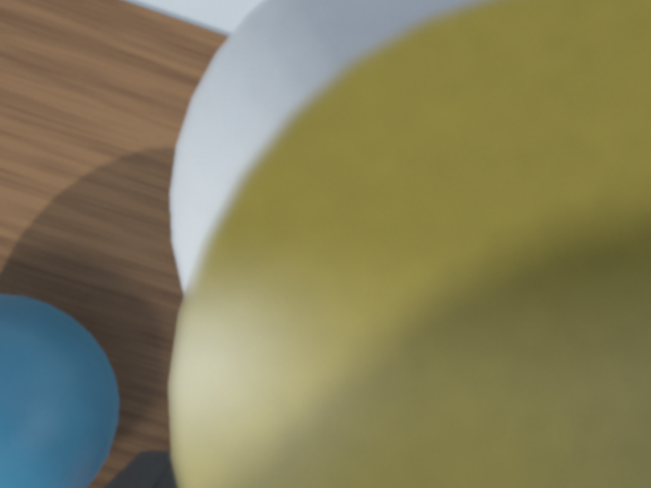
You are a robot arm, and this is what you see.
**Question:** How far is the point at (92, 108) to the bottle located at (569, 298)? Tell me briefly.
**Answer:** Around 8.9 inches, point to point.

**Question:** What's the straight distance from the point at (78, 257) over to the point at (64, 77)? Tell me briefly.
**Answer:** ~2.1 inches

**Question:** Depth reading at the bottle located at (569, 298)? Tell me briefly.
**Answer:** Around 1.0 inches.

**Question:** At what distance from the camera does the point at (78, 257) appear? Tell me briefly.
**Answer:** Approximately 9.5 inches.

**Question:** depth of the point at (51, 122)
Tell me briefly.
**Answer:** Depth: 9.2 inches.

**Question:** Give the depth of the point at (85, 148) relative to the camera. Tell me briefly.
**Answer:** Approximately 9.3 inches.

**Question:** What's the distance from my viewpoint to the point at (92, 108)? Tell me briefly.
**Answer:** Roughly 9.2 inches from the viewpoint.

